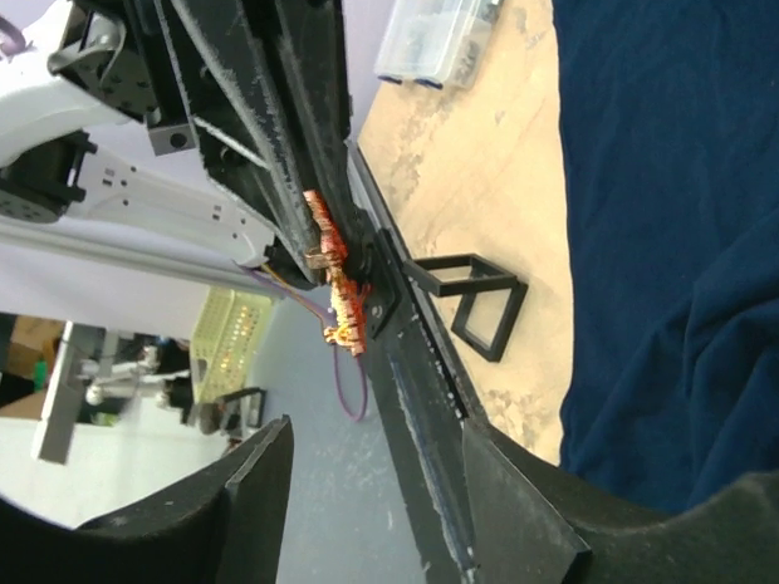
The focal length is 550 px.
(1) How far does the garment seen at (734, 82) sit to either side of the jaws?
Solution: right: 200mm
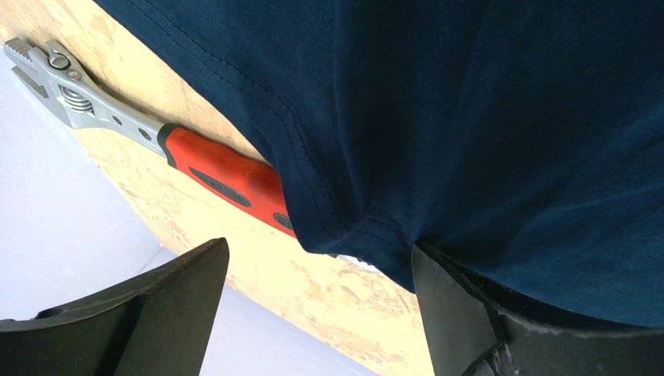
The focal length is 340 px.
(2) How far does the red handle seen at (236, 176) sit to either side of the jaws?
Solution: left: 40mm
